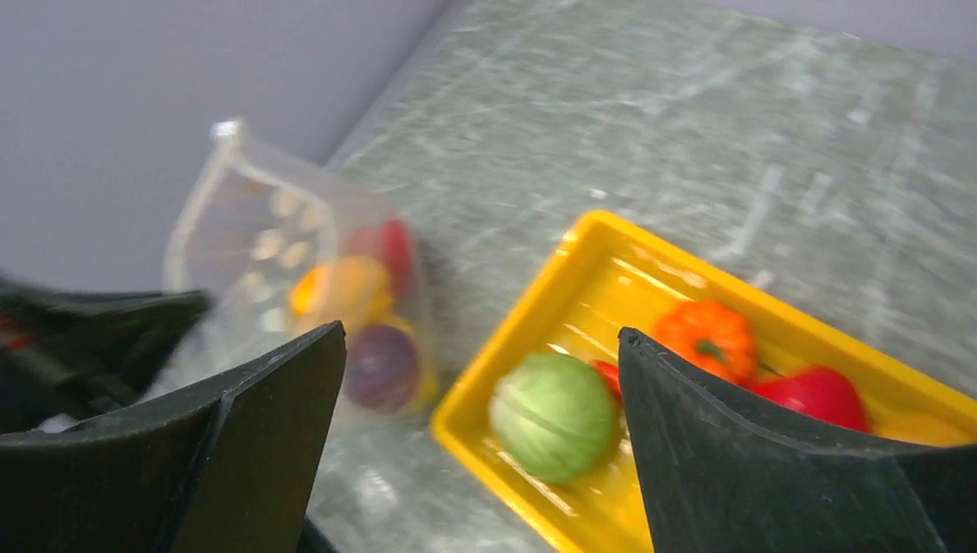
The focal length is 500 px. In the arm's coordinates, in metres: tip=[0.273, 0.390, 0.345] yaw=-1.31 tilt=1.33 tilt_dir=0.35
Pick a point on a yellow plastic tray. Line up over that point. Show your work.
Yellow plastic tray: pixel (615, 277)
Going straight down, the gripper lands at: (610, 443)
Gap right in the image ≈ 0.013 m
Gap up in the image ≈ 0.159 m
Image right, in the arm's axes = (cos(yaw), sin(yaw)) = (cos(-1.31), sin(-1.31)) = (0.258, -0.966)
Image up, in the arm's axes = (-sin(yaw), cos(yaw)) = (0.966, 0.258)
Move = gap right × image right + gap up × image up = 0.013 × (0.258, -0.966) + 0.159 × (0.966, 0.258) = (0.157, 0.028) m
Goal = tip + move = (0.273, 0.390) + (0.157, 0.028) = (0.430, 0.418) m
Length of the move = √(0.157² + 0.028²) = 0.159 m
Already lined up (within 0.02 m)? 0.159 ≥ 0.02, so no
